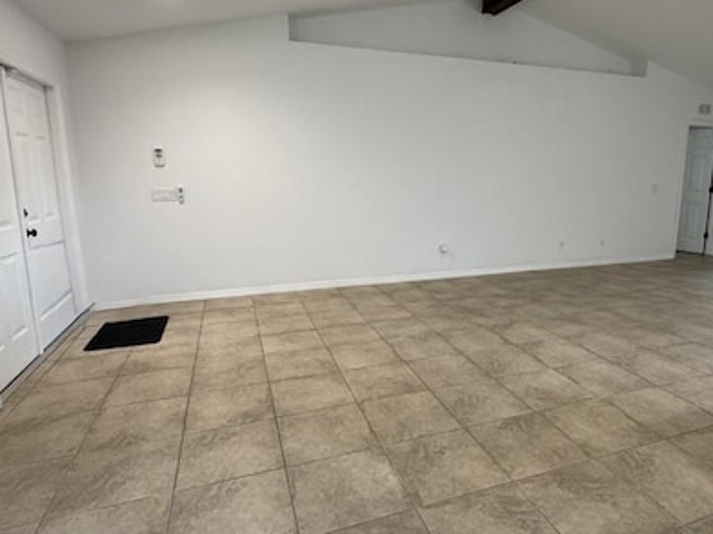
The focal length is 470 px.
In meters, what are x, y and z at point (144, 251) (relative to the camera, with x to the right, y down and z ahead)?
(-2.05, -0.16, 4.93)

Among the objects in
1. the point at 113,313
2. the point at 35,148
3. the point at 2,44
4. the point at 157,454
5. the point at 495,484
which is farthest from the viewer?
the point at 113,313

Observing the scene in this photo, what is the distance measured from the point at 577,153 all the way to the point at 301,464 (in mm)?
5505

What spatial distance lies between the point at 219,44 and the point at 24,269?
8.65 ft

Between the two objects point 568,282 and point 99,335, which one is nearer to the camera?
point 99,335

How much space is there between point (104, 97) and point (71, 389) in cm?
279

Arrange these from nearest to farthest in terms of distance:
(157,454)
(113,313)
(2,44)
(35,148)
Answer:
(157,454)
(2,44)
(35,148)
(113,313)

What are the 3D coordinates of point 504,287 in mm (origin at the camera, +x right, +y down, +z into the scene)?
(1757, 239, 5247)

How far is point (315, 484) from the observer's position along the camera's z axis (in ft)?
6.81

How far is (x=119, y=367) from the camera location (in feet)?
11.4

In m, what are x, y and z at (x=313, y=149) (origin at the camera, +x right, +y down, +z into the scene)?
(-0.42, -1.27, 5.08)

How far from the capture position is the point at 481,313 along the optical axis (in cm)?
433

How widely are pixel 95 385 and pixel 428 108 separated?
4182mm

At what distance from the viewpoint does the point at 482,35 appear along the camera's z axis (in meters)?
5.55

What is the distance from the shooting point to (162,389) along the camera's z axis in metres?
3.08

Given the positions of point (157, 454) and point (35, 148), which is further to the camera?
point (35, 148)

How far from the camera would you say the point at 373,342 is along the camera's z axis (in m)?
3.69

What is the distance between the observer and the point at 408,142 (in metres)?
5.34

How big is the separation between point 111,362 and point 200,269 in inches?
65.1

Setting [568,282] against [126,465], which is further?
[568,282]

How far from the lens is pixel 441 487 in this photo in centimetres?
198

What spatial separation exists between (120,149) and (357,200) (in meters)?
2.34

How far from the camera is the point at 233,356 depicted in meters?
3.54
